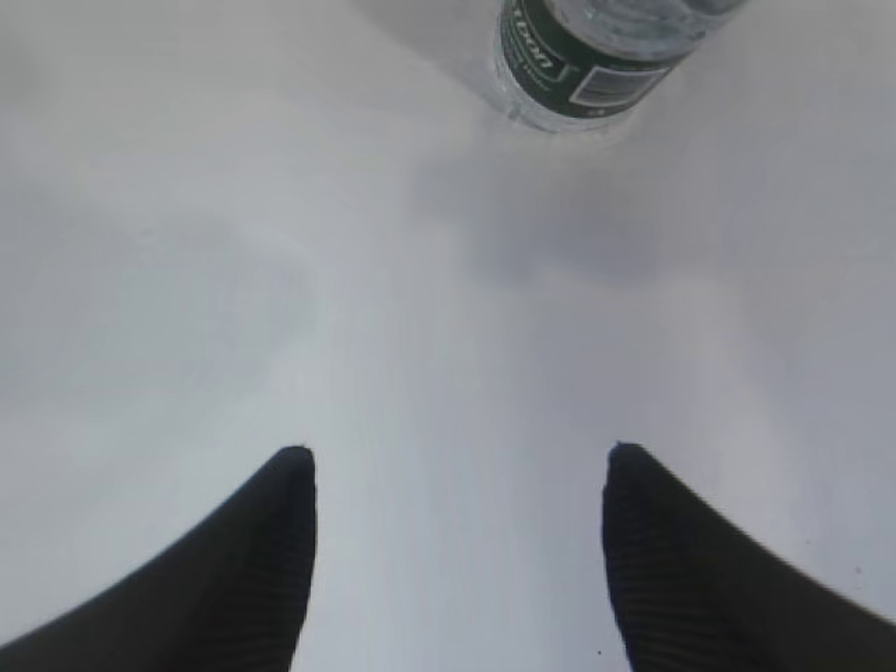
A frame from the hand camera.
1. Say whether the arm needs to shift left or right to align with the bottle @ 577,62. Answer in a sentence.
In the photo, the bottle @ 577,62 is found to the right of the gripper.
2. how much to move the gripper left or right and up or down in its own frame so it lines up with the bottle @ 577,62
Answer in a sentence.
In the gripper's own frame, pointing the fingers straight at the bottle @ 577,62 calls for a shift of 32 mm to the right and 69 mm up.
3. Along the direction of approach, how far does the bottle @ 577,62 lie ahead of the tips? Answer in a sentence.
Along the gripper's pointing direction, the bottle @ 577,62 lies ahead of the fingertips by 97 mm.
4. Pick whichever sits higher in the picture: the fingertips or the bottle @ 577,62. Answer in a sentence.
In the picture, the bottle @ 577,62 appears higher than the fingertips.
